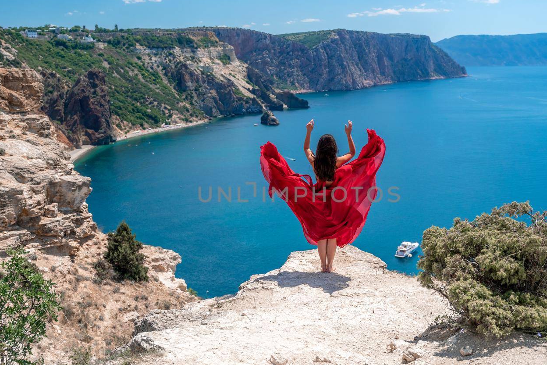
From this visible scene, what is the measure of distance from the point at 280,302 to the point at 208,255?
30.1 meters

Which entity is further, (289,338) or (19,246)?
(19,246)

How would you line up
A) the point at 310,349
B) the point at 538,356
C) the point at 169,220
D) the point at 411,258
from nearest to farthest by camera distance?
the point at 538,356
the point at 310,349
the point at 411,258
the point at 169,220

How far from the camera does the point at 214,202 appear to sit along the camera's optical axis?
2034 inches

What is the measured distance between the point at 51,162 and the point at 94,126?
218 feet

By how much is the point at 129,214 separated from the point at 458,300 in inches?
1744

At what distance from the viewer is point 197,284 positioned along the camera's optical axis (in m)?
32.3

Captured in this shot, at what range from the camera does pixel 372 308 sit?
281 inches

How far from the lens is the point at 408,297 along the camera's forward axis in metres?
7.58

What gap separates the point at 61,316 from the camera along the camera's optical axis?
1239cm

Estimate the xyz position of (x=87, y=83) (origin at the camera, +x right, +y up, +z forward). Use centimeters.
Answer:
(-2906, 1551, 7771)

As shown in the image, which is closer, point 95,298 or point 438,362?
point 438,362

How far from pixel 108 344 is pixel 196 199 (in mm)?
40199

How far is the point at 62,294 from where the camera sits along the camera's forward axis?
13.0 metres

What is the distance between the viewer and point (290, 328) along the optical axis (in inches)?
255

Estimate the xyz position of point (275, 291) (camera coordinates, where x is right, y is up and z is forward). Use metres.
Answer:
(0.03, -1.80, 7.95)

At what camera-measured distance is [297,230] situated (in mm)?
42087

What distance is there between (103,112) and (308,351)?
7789 cm

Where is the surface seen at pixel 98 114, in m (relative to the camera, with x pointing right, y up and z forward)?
(-27.05, 10.55, 76.88)

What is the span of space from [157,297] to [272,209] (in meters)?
31.5

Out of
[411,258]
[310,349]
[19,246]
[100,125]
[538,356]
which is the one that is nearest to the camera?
[538,356]

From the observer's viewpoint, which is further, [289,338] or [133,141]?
[133,141]

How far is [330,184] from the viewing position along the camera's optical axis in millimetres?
8446
